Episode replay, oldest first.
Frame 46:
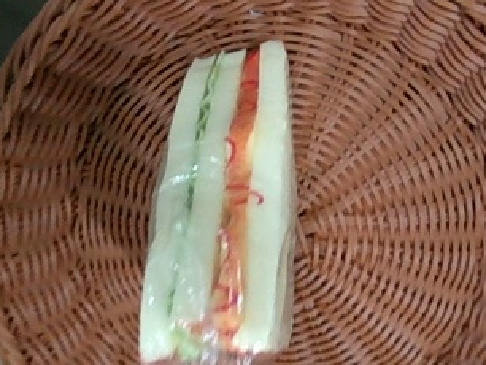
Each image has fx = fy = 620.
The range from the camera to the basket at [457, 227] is 30.0 centimetres.
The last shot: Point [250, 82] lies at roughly 27.4 centimetres from the camera.
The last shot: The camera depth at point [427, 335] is 31.0 centimetres.
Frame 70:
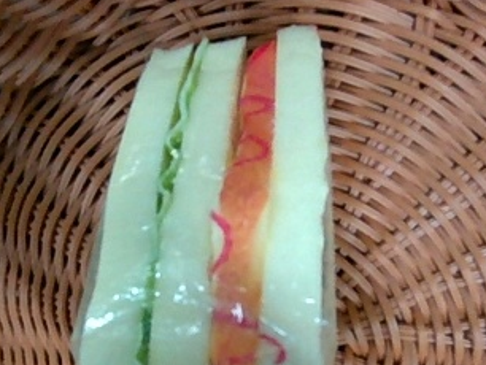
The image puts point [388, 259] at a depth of 18.0 centimetres.
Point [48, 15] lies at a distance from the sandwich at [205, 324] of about 10.9 centimetres.
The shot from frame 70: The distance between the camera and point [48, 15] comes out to 18.0 centimetres.
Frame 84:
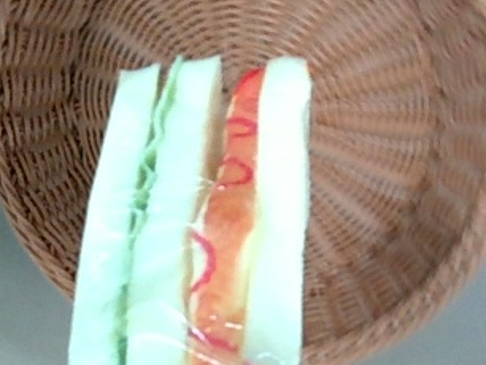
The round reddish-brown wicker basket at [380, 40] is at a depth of 33.3 centimetres.
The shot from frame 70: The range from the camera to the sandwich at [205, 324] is 11.9 centimetres.
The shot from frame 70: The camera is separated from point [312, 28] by 16.4 centimetres.
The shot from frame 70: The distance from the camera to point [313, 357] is 11.7 centimetres.
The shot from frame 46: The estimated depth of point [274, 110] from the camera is 26.0 centimetres.
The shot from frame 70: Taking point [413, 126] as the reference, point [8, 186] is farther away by 3.1 centimetres.
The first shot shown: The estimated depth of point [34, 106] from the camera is 29.5 centimetres.
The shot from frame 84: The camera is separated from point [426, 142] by 34.4 centimetres.
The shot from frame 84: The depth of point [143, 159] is 14.1 centimetres.
